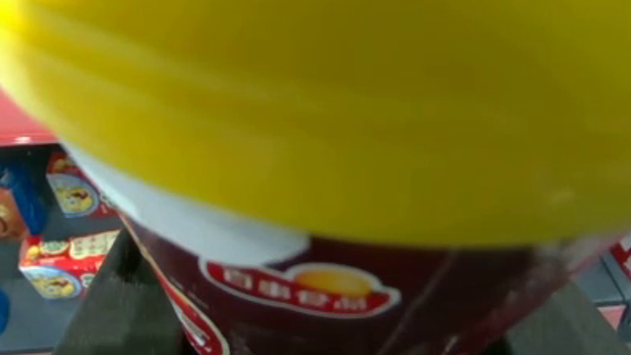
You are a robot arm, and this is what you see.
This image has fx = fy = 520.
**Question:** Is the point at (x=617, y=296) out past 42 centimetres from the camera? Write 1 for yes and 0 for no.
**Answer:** 1

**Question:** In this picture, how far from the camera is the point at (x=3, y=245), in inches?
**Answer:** 24.6 inches or so.

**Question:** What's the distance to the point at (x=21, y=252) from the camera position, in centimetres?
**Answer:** I'd estimate 56.4 centimetres.

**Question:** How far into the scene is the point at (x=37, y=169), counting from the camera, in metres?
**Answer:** 0.614 metres or so.

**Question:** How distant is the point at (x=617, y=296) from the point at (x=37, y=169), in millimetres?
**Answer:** Close to 725 millimetres.

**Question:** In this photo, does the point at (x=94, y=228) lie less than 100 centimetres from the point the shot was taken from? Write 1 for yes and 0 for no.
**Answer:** 1

